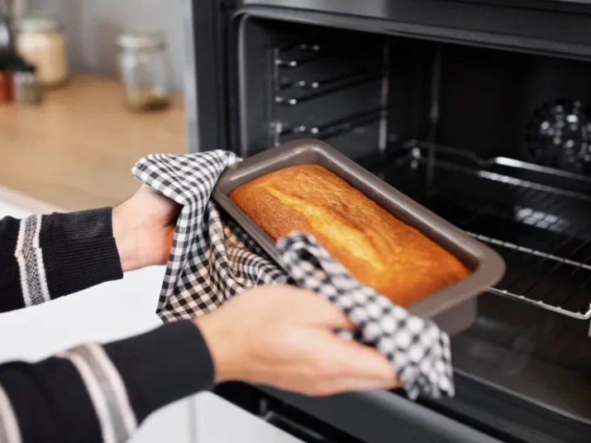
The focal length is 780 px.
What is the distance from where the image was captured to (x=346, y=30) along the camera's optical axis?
1215mm

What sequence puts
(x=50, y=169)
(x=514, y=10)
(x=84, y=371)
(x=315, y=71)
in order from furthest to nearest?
(x=50, y=169) > (x=315, y=71) > (x=514, y=10) > (x=84, y=371)

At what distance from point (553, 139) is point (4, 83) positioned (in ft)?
4.35

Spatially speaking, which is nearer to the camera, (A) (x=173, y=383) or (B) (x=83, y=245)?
(A) (x=173, y=383)

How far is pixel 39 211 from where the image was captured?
1.36 meters

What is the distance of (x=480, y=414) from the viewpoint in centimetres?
97

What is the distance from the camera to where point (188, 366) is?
66cm

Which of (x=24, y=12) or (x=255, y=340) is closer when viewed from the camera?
(x=255, y=340)

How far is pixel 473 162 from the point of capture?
4.42 feet

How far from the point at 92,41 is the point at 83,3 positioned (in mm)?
101

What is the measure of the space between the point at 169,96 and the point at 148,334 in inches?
53.4

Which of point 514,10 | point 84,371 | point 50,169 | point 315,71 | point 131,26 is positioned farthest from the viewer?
point 131,26

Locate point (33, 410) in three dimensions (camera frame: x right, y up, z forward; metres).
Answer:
(-0.21, -0.15, 0.63)

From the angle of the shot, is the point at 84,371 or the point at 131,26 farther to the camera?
the point at 131,26

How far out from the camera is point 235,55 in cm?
108

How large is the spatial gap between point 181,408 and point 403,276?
0.67 metres

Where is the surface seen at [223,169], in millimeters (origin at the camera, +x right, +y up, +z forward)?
(-85, 61, 928)

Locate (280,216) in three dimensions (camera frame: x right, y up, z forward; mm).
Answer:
(-16, 5, 856)

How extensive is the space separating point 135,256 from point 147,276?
28 centimetres

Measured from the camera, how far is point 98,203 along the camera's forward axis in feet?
4.32

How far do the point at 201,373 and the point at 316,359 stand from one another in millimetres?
100

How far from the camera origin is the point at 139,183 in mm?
1376

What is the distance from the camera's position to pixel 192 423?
130 centimetres
